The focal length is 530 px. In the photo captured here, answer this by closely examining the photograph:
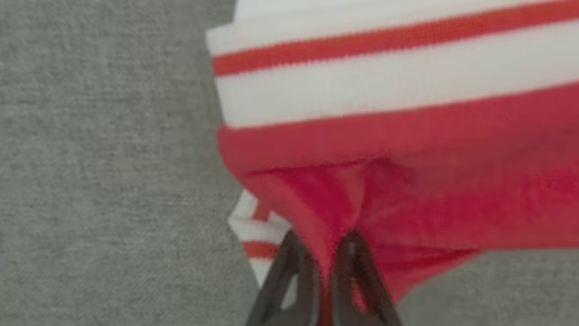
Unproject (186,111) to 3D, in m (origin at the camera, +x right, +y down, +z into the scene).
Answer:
(-0.021, -0.011, 0.112)

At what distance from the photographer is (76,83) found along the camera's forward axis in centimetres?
11.4

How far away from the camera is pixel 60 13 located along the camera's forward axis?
0.113m

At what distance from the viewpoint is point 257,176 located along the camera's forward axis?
109mm

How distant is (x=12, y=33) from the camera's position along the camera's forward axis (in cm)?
11.5

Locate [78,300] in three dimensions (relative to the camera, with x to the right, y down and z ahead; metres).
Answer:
(-0.050, 0.032, 0.124)

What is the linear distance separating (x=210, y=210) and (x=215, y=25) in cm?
3.8

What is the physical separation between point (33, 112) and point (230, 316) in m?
0.062

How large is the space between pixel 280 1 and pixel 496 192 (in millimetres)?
58

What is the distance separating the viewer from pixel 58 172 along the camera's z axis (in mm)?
117

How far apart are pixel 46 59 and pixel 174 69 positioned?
28mm

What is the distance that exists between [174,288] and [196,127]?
3.8cm

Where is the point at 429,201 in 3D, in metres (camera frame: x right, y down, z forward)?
(0.030, 0.008, 0.112)

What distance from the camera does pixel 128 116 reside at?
0.373ft

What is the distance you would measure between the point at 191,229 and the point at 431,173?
53 mm

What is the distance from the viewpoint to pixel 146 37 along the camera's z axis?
111 mm

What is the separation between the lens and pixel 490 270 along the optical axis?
112 millimetres

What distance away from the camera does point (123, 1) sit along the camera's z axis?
0.363ft
